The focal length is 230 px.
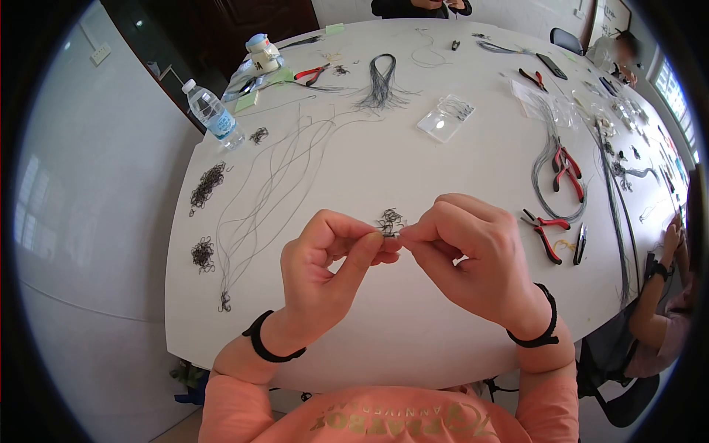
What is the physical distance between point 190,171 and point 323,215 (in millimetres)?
540

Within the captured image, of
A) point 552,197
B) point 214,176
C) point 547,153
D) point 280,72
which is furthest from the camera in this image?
point 280,72

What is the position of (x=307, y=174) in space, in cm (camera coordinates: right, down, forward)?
(-9.9, -8.8, 41.4)

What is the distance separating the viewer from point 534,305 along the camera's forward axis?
13.0 cm

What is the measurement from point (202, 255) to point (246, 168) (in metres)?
0.211

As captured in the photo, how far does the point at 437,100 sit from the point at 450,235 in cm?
42.1

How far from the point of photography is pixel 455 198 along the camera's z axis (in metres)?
0.143

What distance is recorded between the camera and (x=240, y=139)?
0.470m

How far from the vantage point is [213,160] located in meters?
0.471

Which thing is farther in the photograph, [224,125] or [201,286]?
[224,125]

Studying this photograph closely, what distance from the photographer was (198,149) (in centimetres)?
50.1

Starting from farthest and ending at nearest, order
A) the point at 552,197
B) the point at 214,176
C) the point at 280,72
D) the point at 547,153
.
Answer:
1. the point at 280,72
2. the point at 214,176
3. the point at 547,153
4. the point at 552,197

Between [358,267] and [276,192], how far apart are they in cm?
30.2

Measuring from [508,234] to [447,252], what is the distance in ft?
0.161

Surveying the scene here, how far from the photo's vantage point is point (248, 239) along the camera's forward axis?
38.5cm

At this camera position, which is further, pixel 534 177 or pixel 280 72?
pixel 280 72

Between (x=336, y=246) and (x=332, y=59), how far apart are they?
64.3 centimetres

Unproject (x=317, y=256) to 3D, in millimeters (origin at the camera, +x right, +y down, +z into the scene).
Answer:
(-32, 26, 165)

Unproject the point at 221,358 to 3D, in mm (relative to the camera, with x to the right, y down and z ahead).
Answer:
(-194, 192, 229)

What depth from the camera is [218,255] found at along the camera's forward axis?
38.1cm

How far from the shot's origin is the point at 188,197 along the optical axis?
444 millimetres

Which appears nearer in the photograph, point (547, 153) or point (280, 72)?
point (547, 153)

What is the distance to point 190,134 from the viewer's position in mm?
744
